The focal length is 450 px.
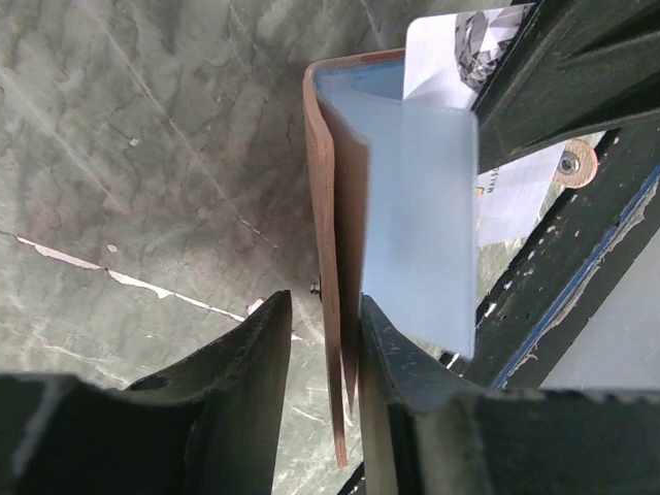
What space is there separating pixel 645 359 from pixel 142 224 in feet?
1.618

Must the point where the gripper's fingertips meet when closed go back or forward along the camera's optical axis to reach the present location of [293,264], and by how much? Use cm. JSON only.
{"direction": "forward", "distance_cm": 3.7}

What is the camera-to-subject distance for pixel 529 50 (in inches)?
3.99

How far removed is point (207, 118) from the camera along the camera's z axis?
0.478 feet

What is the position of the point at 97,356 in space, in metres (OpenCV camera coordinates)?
(-0.085, 0.040, 0.163)

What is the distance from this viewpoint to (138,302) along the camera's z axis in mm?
162

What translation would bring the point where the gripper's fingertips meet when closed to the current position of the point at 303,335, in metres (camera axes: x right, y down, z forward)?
(-0.010, 0.022, 0.057)

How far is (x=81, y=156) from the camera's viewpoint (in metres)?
0.134

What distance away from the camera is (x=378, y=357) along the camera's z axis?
9.0cm

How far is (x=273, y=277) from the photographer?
18.5cm

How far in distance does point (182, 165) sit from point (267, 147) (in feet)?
0.099

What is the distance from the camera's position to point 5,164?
12.6 cm

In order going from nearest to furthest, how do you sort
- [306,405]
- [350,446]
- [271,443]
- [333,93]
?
[271,443], [333,93], [306,405], [350,446]

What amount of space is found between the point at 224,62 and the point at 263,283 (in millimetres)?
84

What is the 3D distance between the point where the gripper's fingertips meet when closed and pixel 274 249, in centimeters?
4.0

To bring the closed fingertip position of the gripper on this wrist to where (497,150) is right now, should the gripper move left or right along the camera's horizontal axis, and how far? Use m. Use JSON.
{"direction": "right", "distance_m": 0.049}

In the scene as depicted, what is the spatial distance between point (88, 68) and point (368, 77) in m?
0.085

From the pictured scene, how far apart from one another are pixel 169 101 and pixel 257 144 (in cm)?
3.2

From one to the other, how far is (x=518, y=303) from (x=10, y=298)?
0.262 m

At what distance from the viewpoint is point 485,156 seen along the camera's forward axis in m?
0.123

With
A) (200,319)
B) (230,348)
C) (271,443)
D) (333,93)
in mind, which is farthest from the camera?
(200,319)

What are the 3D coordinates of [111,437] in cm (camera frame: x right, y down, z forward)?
(-2.1, 1.8, 4.2)

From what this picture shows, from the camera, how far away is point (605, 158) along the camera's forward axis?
25.9 cm

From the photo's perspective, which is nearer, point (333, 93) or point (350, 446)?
point (333, 93)

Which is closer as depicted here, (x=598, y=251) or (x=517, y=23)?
(x=517, y=23)

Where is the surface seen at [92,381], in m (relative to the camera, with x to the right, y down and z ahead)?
(-0.088, 0.050, 0.166)

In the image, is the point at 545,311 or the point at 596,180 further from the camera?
the point at 545,311
